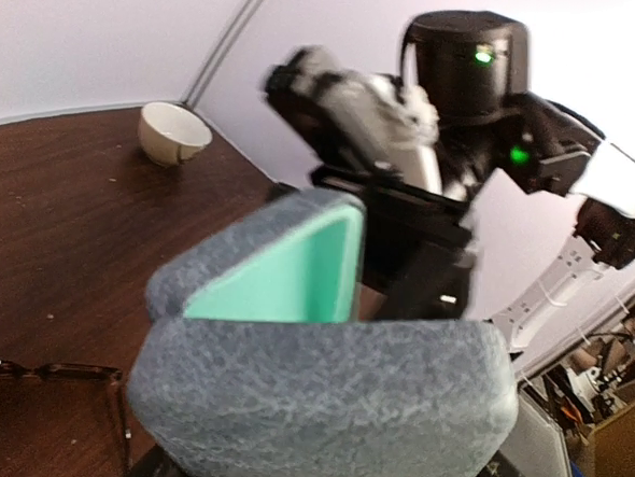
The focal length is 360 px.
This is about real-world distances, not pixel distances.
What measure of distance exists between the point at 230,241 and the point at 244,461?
45mm

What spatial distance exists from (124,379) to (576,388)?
1.434 metres

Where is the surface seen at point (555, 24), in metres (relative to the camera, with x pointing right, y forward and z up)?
(0.437, 0.490, 0.400)

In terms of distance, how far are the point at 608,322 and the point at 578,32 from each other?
23.61 inches

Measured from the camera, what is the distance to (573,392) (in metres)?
1.023

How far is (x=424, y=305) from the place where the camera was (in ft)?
0.447

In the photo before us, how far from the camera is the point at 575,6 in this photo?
46.2cm

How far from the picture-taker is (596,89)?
1.643ft

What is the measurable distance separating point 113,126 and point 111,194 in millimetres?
170

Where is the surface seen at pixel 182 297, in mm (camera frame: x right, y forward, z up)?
(-25, 63, -11)

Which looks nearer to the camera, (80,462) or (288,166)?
(80,462)

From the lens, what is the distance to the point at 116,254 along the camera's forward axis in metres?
0.353

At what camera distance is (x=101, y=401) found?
0.782ft

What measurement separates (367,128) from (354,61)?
1.972 ft

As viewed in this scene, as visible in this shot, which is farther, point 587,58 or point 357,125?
point 587,58

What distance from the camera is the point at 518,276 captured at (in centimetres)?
66.9

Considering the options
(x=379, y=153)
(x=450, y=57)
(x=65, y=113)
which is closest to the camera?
(x=379, y=153)

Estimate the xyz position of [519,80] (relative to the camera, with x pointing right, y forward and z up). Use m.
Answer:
(0.125, 0.187, 0.099)

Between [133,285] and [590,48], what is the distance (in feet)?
2.680

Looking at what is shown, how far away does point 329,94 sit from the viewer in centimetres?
11.6

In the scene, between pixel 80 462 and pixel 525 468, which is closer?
pixel 80 462

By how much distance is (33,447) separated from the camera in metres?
0.175

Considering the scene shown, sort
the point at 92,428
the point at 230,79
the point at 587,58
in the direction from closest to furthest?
the point at 92,428
the point at 587,58
the point at 230,79
